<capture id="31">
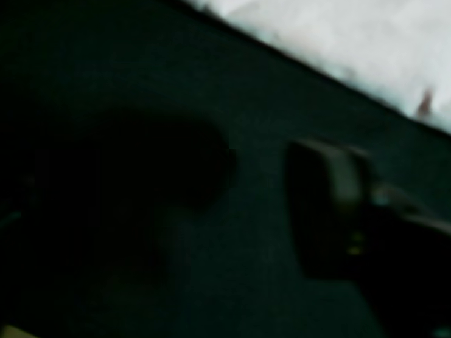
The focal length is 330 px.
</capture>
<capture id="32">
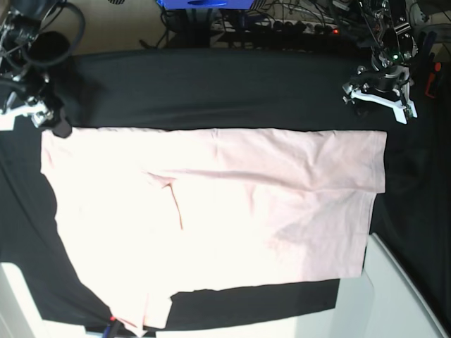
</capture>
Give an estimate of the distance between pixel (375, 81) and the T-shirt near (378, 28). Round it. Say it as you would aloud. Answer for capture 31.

one inch

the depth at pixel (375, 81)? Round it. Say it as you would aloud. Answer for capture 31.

six inches

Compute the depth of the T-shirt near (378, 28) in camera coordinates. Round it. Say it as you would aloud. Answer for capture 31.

six inches

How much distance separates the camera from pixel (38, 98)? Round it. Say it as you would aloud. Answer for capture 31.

five inches

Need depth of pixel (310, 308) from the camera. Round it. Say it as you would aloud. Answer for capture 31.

six inches

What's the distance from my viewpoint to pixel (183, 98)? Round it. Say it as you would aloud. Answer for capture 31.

six inches

